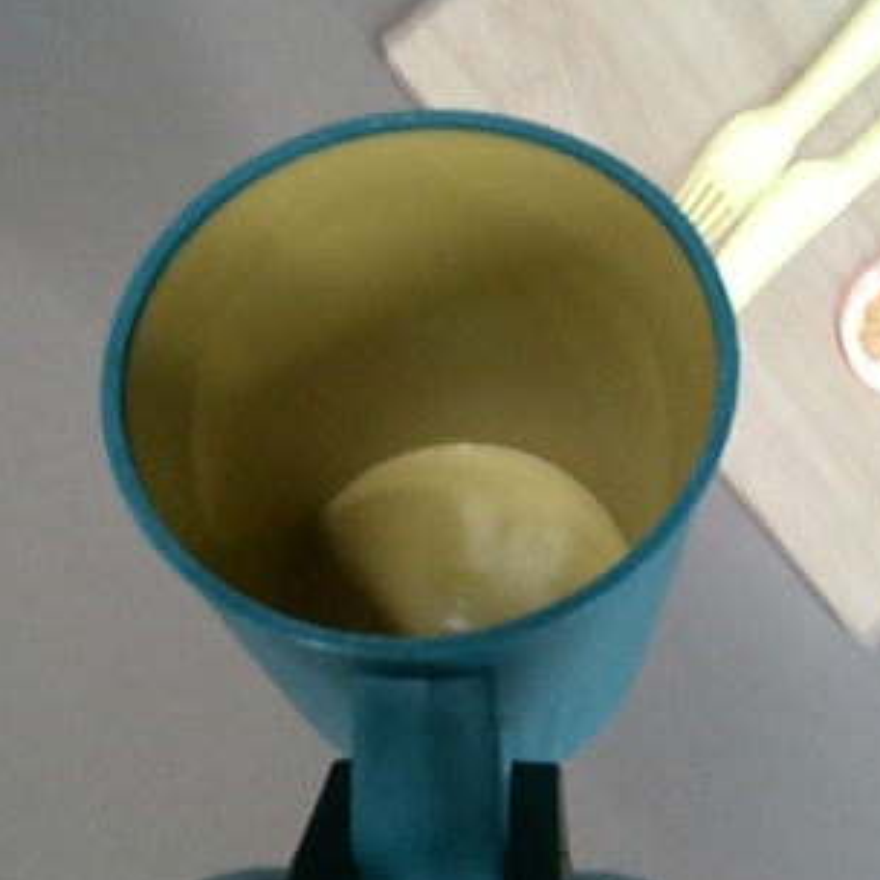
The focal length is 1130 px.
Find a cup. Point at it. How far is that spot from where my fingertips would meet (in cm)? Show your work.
Where the fingertips would meet: pixel (442, 870), depth ≈ 16.4 cm
Cup: pixel (424, 360), depth ≈ 19.9 cm
Ahead = object depth - fingertip depth = 19.9 - 16.4 = 3.5 cm
Right of the fingertips ≈ -0.5 cm
Down from the fingertips ≈ -7.8 cm
Straight-line distance = √(ahead² + right² + down²) = √(3.5² + (-0.5)² + (-7.8)²) = 8.6 cm
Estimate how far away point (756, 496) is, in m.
0.484
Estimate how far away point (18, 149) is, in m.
0.421
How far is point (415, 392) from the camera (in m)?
0.205
